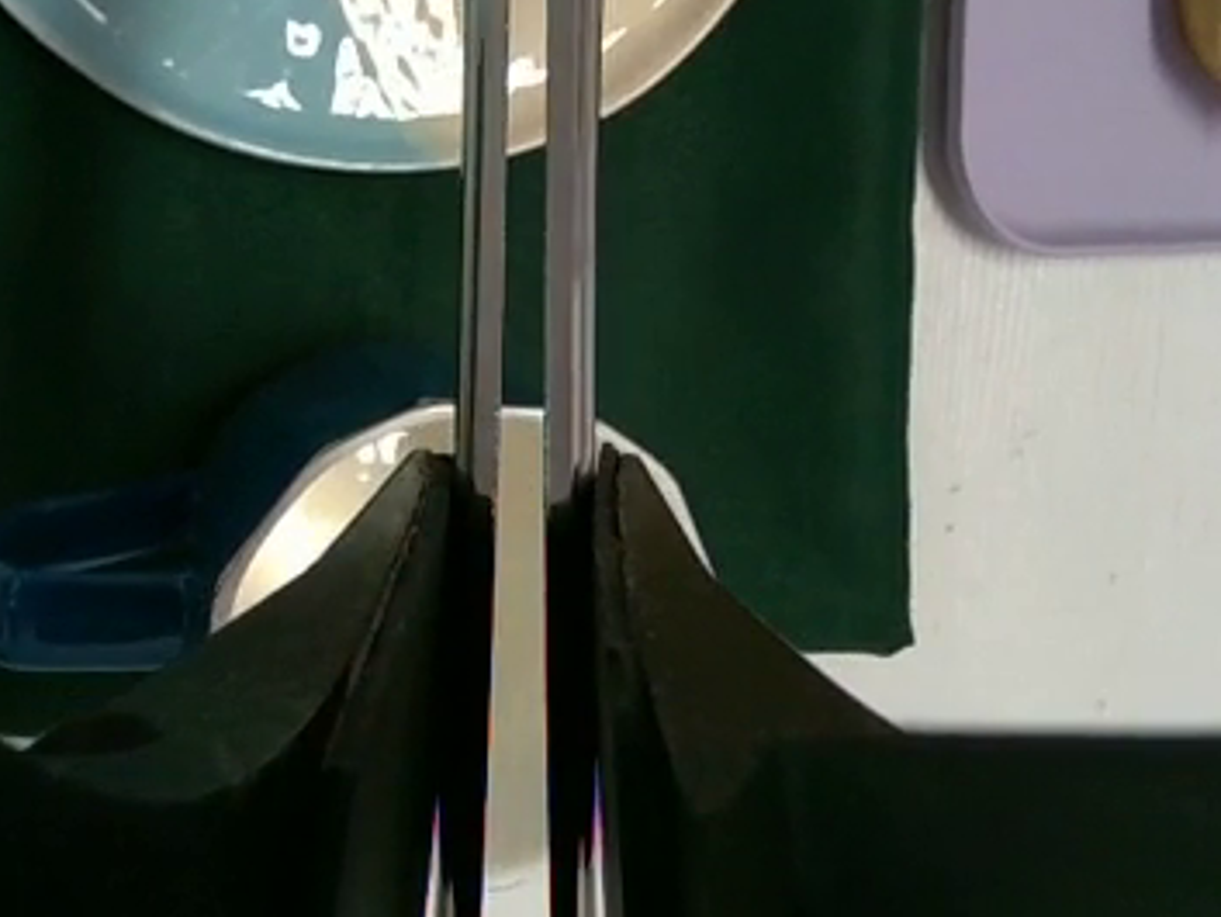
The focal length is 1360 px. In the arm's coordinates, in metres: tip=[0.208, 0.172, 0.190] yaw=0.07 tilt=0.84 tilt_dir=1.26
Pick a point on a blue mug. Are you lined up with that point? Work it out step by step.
Blue mug: pixel (136, 558)
Going straight down, the gripper lands at: (276, 320)
Offset right in the picture ≈ -0.036 m
Offset up in the picture ≈ -0.031 m
Picture right, in the arm's axes = (cos(yaw), sin(yaw)) = (cos(0.07), sin(0.07)) = (0.998, 0.070)
Picture up, in the arm's axes = (-sin(yaw), cos(yaw)) = (-0.070, 0.998)
Move = offset right × picture right + offset up × picture up = -0.036 × (0.998, 0.070) + (-0.031) × (-0.070, 0.998) = (-0.034, -0.033) m
Goal = tip + move = (0.208, 0.172) + (-0.034, -0.033) = (0.174, 0.139) m
Distance to move = √((-0.034)² + (-0.033)²) = 0.047 m
Lined up (within 0.02 m)? 0.047 ≥ 0.02, so no
